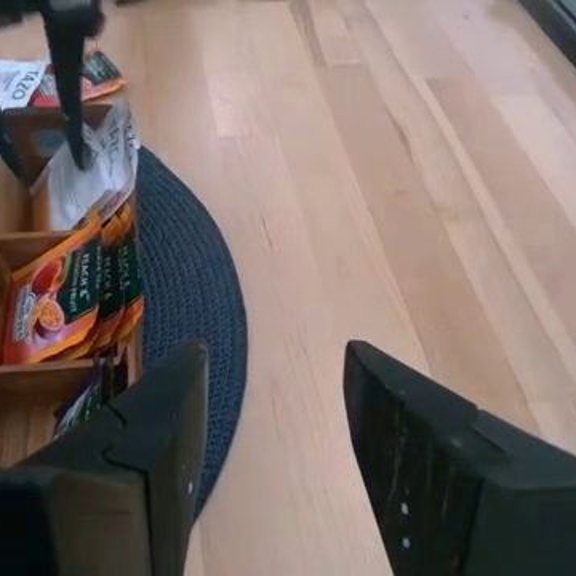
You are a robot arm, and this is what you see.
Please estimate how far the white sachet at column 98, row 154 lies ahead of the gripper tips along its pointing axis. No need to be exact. Still 20 centimetres.
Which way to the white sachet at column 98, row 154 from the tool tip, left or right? Left.
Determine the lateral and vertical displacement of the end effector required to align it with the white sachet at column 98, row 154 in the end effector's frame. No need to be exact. It's 9 centimetres to the left and 2 centimetres up.
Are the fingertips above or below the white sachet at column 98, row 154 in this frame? In the frame, the fingertips are below the white sachet at column 98, row 154.
